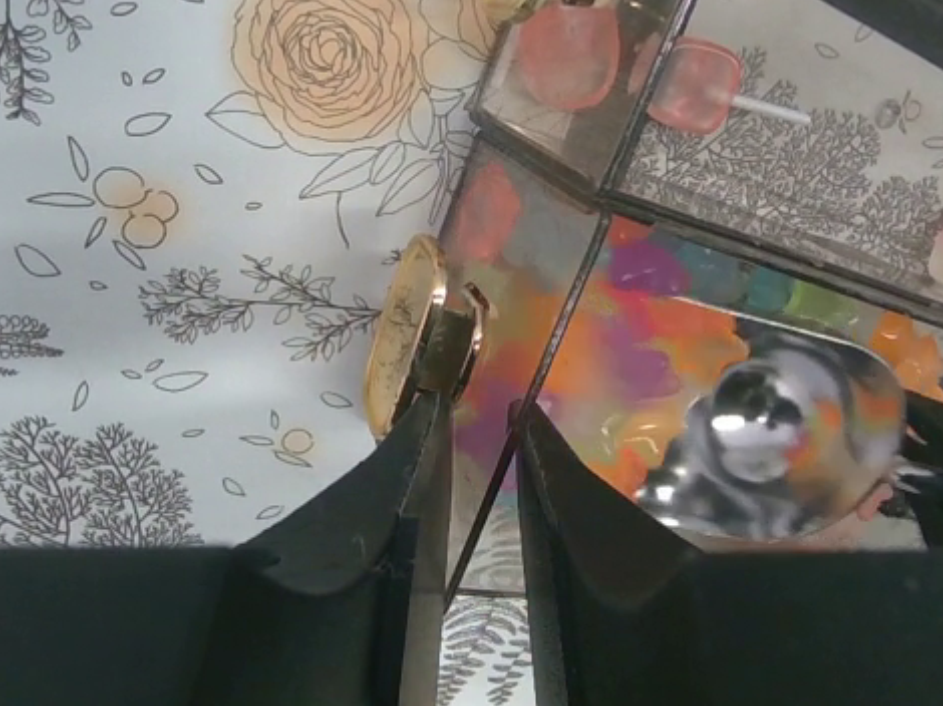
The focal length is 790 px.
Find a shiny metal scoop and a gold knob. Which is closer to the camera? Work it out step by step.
Shiny metal scoop: pixel (795, 434), depth ≈ 20.8 cm
Gold knob: pixel (430, 327), depth ≈ 14.8 cm
Compare the depths: 14.8 < 20.8
Closer to the camera: gold knob
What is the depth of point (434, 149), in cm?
17.5
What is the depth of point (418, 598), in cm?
8.1
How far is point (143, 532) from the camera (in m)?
0.190
